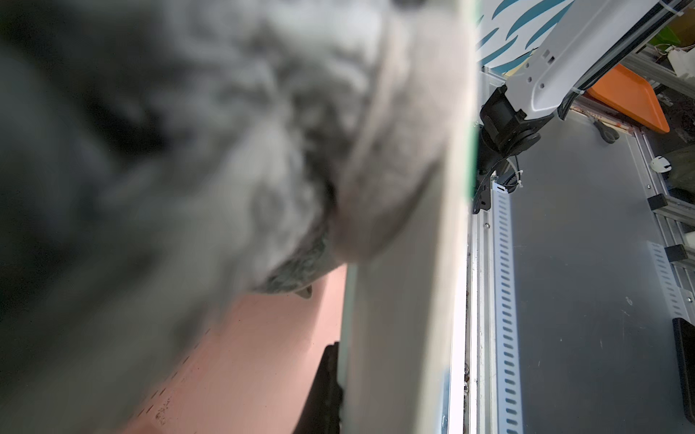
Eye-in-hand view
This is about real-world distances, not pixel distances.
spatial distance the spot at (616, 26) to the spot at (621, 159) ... 23.1 inches
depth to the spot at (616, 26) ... 9.3 inches
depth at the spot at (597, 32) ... 9.6 inches
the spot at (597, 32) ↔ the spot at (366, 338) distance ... 14.5 inches
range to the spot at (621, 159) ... 24.5 inches
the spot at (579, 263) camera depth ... 18.2 inches
